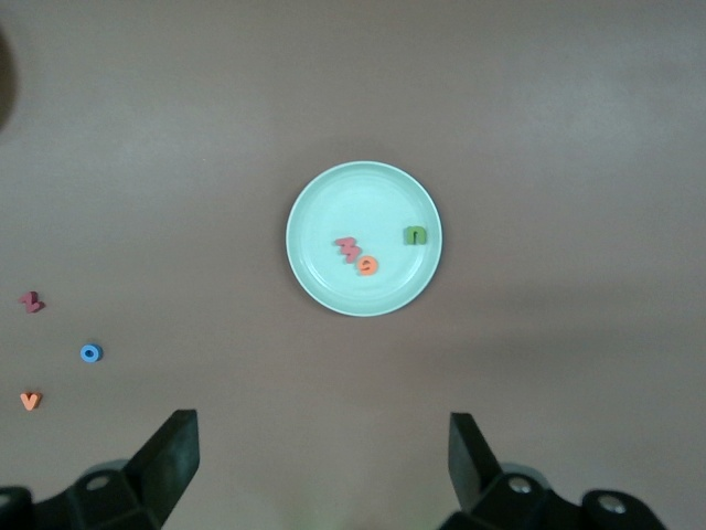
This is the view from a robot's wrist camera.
depth of the green plate seen at (330, 210)
555 millimeters

Along the gripper frame's vertical axis, how far is the green plate seen at (330, 210) from where the gripper points?
up: 87 millimeters

